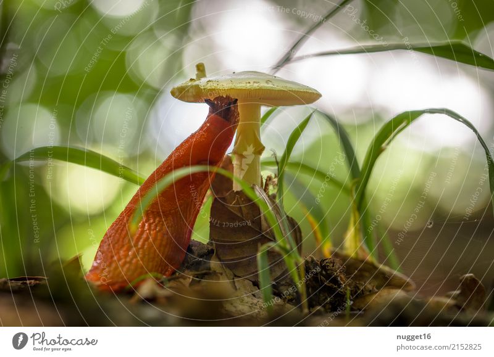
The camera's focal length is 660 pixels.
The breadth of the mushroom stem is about 12 millimeters.
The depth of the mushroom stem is 285 millimeters.
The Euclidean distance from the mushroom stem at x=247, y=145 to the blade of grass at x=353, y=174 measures 49 millimeters.
